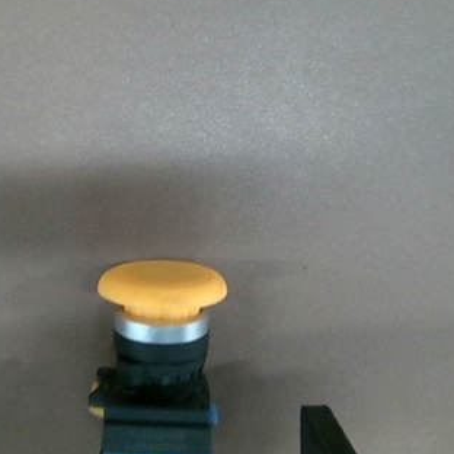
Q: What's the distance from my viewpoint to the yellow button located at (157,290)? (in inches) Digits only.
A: 6.8
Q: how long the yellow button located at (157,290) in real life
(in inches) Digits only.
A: 1.6
